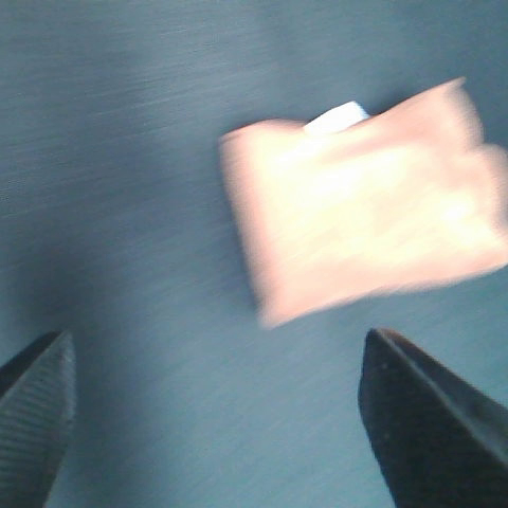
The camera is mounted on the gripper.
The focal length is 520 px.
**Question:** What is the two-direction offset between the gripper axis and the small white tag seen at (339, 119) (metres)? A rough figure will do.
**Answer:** 0.09 meters right; 0.02 meters up

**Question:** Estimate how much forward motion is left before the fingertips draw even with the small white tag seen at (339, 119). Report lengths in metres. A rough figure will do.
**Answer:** 0.26 meters

